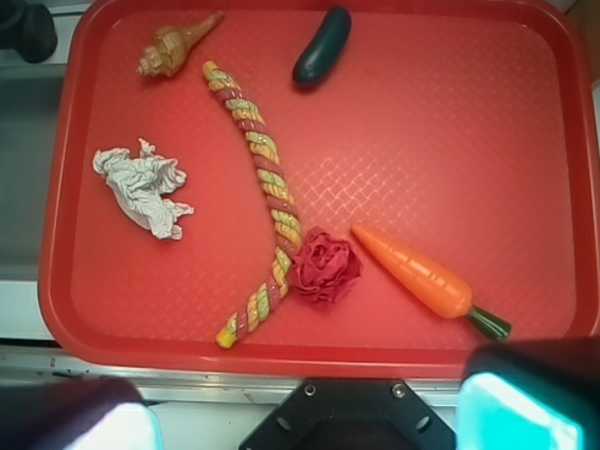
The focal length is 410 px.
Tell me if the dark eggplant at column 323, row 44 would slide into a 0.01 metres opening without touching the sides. no
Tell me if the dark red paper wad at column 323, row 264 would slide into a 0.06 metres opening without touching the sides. yes
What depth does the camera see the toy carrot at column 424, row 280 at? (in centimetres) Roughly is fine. The toy carrot at column 424, row 280 appears at a camera distance of 26 centimetres.
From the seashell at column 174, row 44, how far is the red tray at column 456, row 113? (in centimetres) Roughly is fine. Straight-line distance, the seashell at column 174, row 44 to the red tray at column 456, row 113: 21 centimetres.
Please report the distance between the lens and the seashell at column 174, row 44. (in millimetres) From the viewpoint of this photo, the seashell at column 174, row 44 is 282 millimetres away.
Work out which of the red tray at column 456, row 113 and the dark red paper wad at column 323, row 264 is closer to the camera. Comparing the red tray at column 456, row 113 and the dark red paper wad at column 323, row 264, the smaller distance from the camera belongs to the dark red paper wad.
